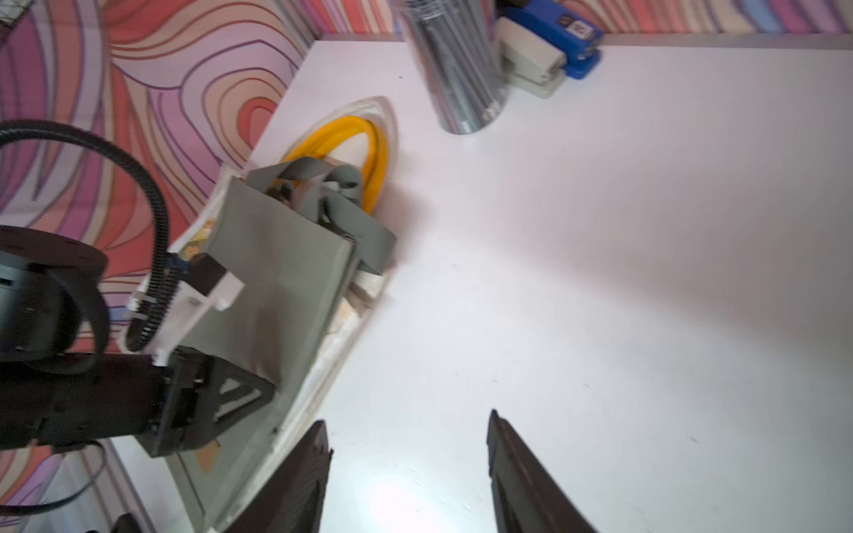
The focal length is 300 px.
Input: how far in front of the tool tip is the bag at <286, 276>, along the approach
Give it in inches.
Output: 9.1
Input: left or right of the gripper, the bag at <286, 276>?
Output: left
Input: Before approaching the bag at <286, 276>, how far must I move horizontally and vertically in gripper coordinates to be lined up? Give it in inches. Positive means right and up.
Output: (-5.7, -2.8)
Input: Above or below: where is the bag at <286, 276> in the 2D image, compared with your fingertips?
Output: above
